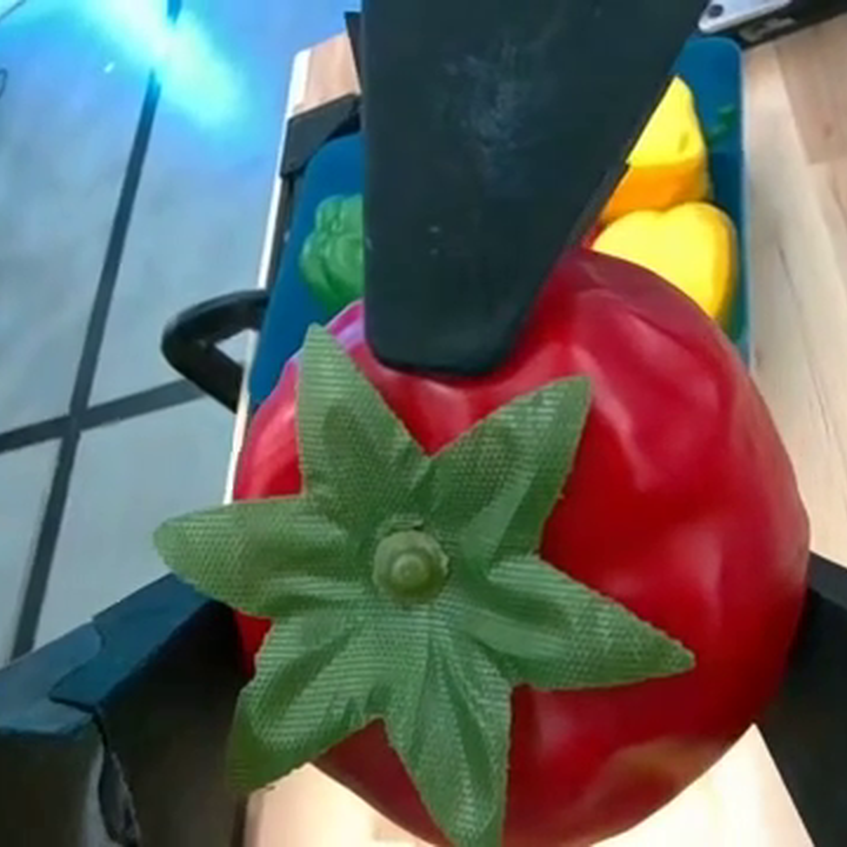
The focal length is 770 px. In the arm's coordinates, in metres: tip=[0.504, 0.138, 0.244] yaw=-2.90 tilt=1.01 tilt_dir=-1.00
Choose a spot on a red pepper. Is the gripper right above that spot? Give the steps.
Red pepper: pixel (674, 532)
Where the gripper would land: (499, 563)
Offset right in the picture ≈ 0.029 m
Offset up in the picture ≈ -0.012 m, ignoring height (the point only appears above the landing spot because of the viewpoint)
Picture right, in the arm's axes = (cos(yaw), sin(yaw)) = (cos(-2.90), sin(-2.90)) = (-0.971, -0.239)
Picture up, in the arm's axes = (-sin(yaw), cos(yaw)) = (0.239, -0.971)
Move = offset right × picture right + offset up × picture up = 0.029 × (-0.971, -0.239) + (-0.012) × (0.239, -0.971) = (-0.031, 0.005) m
Target = tip + move = (0.504, 0.138) + (-0.031, 0.005) = (0.473, 0.143) m
Distance to move = √((-0.031)² + 0.005²) = 0.031 m
Lined up (within 0.02 m)? 0.031 ≥ 0.02, so no
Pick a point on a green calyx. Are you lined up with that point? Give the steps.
Green calyx: pixel (412, 601)
Where the gripper would land: (499, 563)
Offset right in the picture ≈ 0.005 m, ignoring height (the point only appears left of the landing spot because of the viewpoint)
Offset up in the picture ≈ -0.018 m
Picture right, in the arm's axes = (cos(yaw), sin(yaw)) = (cos(-2.90), sin(-2.90)) = (-0.971, -0.239)
Picture up, in the arm's axes = (-sin(yaw), cos(yaw)) = (0.239, -0.971)
Move = offset right × picture right + offset up × picture up = 0.005 × (-0.971, -0.239) + (-0.018) × (0.239, -0.971) = (-0.009, 0.016) m
Target = tip + move = (0.504, 0.138) + (-0.009, 0.016) = (0.495, 0.154) m
Distance to move = √((-0.009)² + 0.016²) = 0.018 m
Lined up (within 0.02 m)? 0.018 < 0.02, so yes
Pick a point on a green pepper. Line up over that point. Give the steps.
Green pepper: pixel (335, 243)
Where the gripper would land: (499, 563)
Offset right in the picture ≈ -0.139 m
Offset up in the picture ≈ 0.264 m
Picture right, in the arm's axes = (cos(yaw), sin(yaw)) = (cos(-2.90), sin(-2.90)) = (-0.971, -0.239)
Picture up, in the arm's axes = (-sin(yaw), cos(yaw)) = (0.239, -0.971)
Move = offset right × picture right + offset up × picture up = -0.139 × (-0.971, -0.239) + 0.264 × (0.239, -0.971) = (0.198, -0.223) m
Target = tip + move = (0.504, 0.138) + (0.198, -0.223) = (0.702, -0.085) m
Distance to move = √(0.198² + (-0.223)²) = 0.298 m
Lined up before moving (within 0.02 m)? 0.298 ≥ 0.02, so no
